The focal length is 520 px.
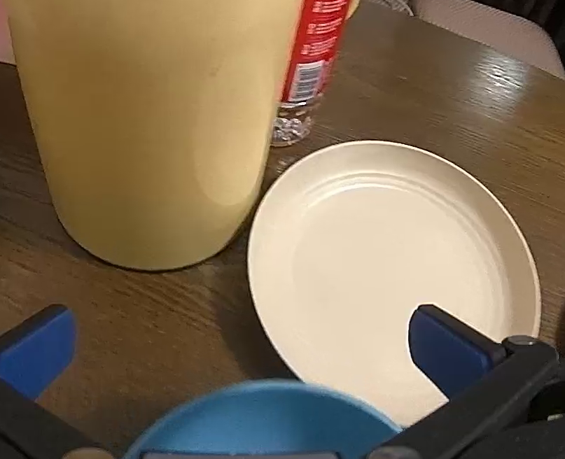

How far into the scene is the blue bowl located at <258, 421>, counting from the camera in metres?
0.238 meters.
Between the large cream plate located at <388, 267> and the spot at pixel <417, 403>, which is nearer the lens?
The spot at pixel <417, 403>.
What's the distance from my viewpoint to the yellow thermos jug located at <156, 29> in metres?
0.174 meters.
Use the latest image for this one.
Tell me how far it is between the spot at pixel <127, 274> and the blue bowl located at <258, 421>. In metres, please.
0.126 meters.
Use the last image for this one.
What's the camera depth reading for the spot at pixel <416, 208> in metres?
0.361 meters.
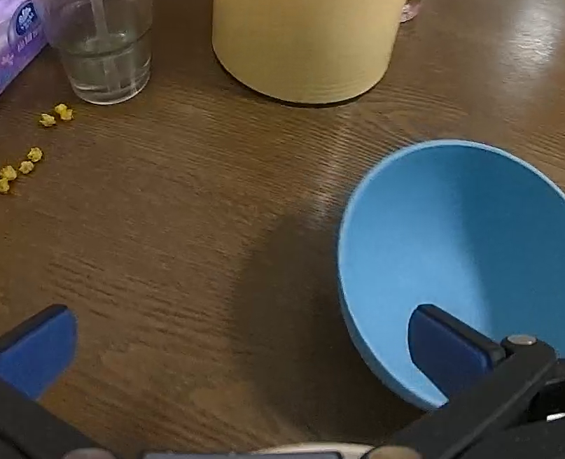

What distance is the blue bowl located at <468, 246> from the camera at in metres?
0.302 meters.
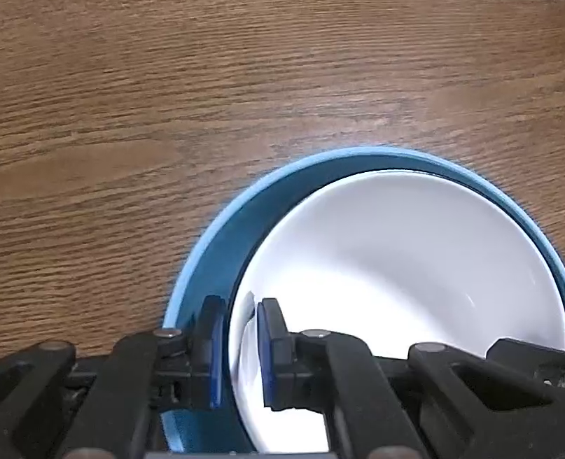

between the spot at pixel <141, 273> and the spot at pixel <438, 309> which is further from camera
The spot at pixel <141, 273>.
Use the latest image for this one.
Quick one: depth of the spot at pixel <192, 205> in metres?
0.232 meters.
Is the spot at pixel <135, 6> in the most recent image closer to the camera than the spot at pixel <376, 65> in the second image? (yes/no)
Yes.
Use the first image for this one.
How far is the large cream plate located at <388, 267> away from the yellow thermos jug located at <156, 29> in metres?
0.221 meters.
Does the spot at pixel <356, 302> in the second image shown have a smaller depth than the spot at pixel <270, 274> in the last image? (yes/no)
No.
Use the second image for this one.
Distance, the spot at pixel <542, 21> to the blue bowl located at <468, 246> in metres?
0.316 meters.
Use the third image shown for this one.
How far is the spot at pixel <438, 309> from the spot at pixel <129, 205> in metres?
0.138 meters.
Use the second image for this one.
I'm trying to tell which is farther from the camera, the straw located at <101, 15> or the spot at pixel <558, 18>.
The spot at pixel <558, 18>.
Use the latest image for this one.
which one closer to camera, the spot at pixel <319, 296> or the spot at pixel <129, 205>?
The spot at pixel <319, 296>.
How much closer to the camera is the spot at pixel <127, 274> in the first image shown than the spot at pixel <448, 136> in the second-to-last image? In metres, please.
0.060 meters.
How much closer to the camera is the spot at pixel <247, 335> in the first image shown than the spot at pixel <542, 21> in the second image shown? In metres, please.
0.159 meters.
